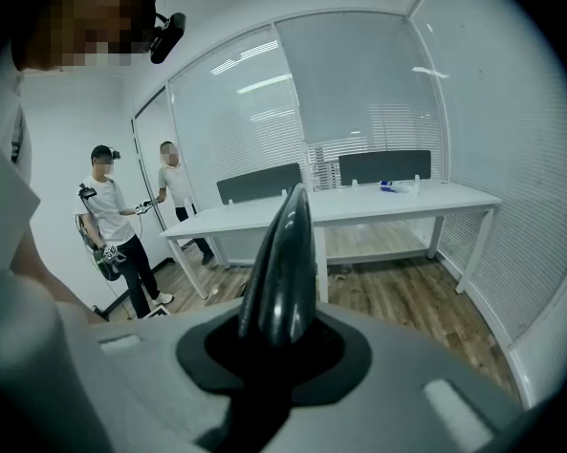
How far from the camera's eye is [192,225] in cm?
95.4

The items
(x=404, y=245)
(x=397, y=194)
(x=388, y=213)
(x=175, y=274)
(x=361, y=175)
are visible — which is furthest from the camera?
(x=175, y=274)

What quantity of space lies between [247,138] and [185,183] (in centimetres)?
86.7

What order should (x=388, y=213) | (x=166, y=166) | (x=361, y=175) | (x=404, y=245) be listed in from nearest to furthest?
(x=388, y=213)
(x=361, y=175)
(x=404, y=245)
(x=166, y=166)

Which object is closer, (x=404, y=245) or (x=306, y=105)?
(x=306, y=105)

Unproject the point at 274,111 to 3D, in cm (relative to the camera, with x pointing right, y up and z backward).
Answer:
(-6.1, 90.9, -95.5)

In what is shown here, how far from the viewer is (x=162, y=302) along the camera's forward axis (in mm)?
1171

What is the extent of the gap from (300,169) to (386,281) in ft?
3.853

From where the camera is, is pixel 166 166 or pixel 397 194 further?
pixel 166 166

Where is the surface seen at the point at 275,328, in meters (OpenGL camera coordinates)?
(-0.004, -0.058, -0.072)

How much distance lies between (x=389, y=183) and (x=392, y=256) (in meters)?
0.863

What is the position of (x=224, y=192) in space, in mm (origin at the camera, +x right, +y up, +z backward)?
(-566, 327, -1292)

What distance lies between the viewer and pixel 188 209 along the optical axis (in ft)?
3.645

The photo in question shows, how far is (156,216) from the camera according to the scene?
5.597 ft

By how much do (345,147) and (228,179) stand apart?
1.015 metres

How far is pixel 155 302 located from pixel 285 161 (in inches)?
78.65

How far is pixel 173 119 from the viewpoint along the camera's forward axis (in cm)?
108.3

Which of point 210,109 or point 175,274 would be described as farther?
point 175,274

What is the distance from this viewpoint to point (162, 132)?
166.5cm

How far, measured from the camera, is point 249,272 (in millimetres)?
1535

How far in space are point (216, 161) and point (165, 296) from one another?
5.117 feet

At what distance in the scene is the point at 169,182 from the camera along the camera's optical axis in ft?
4.598

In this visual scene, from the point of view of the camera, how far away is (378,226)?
120.3cm
